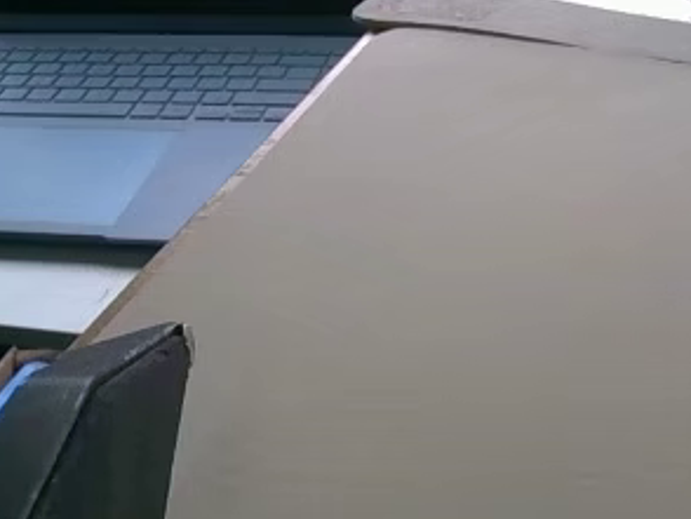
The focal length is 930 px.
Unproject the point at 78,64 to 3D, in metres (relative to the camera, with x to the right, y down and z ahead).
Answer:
(-0.138, -0.102, 0.501)

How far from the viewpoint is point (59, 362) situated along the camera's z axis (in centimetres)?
9.3

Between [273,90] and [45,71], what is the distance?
0.411 ft

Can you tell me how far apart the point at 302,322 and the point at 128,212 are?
21.6 centimetres

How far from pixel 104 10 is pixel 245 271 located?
408 millimetres

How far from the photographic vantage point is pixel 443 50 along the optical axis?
0.751 feet

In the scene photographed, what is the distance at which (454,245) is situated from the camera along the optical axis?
185 millimetres

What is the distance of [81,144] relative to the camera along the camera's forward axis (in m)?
0.42

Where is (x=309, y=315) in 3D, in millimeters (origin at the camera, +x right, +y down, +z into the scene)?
(-6, 10, 168)

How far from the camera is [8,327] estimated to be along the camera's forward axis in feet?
1.04

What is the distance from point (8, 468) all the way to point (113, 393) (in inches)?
0.46

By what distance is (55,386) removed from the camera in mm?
81

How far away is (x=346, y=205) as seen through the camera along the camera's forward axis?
0.20m

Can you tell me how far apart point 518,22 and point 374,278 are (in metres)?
0.10

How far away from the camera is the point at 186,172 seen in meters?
0.39

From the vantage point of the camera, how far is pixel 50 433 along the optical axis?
0.07m

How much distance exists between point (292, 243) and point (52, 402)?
113 mm

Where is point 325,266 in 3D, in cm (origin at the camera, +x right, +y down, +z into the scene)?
(-0.4, 0.1, 18.1)
